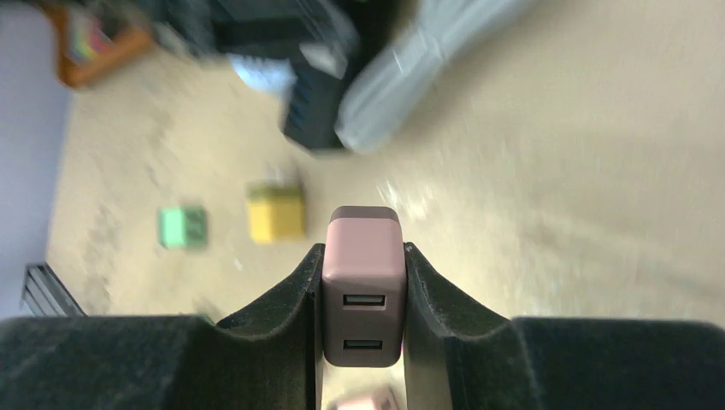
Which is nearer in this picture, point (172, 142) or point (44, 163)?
point (172, 142)

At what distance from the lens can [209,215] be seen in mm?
393

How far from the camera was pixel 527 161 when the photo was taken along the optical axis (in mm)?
224

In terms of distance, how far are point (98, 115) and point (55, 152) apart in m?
0.168

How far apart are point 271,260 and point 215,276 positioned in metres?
0.088

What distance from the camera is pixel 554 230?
0.707ft

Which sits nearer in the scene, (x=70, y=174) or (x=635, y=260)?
(x=635, y=260)

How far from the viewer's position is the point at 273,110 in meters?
0.343

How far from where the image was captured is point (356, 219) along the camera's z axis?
0.124m

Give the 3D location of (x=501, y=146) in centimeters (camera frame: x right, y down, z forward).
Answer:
(8.3, -4.1, 23.2)

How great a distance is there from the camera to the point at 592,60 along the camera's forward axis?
0.676 ft

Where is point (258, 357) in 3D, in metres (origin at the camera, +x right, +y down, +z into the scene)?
(-0.015, 0.020, 0.051)

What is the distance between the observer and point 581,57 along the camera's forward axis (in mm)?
209

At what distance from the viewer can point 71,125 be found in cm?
59.8

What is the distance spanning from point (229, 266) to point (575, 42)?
34.3 cm

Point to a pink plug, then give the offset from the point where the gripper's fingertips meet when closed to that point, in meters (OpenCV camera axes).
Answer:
(362, 283), offset (0.000, 0.005, -0.044)

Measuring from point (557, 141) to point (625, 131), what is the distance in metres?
0.033
